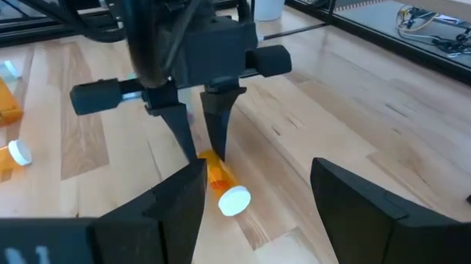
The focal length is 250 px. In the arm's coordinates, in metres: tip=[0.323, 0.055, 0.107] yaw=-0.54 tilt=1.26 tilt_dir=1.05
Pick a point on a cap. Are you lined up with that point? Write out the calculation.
Cap: at (234, 201)
Where the gripper would land if it went straight down: below the picture
Offset right in the picture ≈ -0.017 m
Offset up in the picture ≈ 0.047 m
Picture right, in the arm's axes = (cos(yaw), sin(yaw)) = (cos(-0.54), sin(-0.54)) = (0.858, -0.514)
Picture up, in the arm's axes = (-sin(yaw), cos(yaw)) = (0.514, 0.858)
Move = offset right * picture right + offset up * picture up = -0.017 * (0.858, -0.514) + 0.047 * (0.514, 0.858) = (0.010, 0.049) m
Goal = tip + move = (0.323, 0.055) + (0.010, 0.049) = (0.333, 0.104) m
Length of the move = sqrt(0.010^2 + 0.049^2) = 0.050 m
Lined up (within 0.02 m)? 0.050 >= 0.02, so no
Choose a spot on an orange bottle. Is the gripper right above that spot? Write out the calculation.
Orange bottle: at (3, 109)
Where the gripper would land if it went straight down: below the picture
Offset right in the picture ≈ -0.300 m
Offset up in the picture ≈ 0.172 m
Picture right, in the arm's axes = (cos(yaw), sin(yaw)) = (cos(-0.54), sin(-0.54)) = (0.858, -0.514)
Picture up, in the arm's axes = (-sin(yaw), cos(yaw)) = (0.514, 0.858)
Move = offset right * picture right + offset up * picture up = -0.300 * (0.858, -0.514) + 0.172 * (0.514, 0.858) = (-0.169, 0.302) m
Goal = tip + move = (0.323, 0.055) + (-0.169, 0.302) = (0.154, 0.357) m
Length of the move = sqrt((-0.169)^2 + 0.302^2) = 0.346 m
Lined up (within 0.02 m)? 0.346 >= 0.02, so no
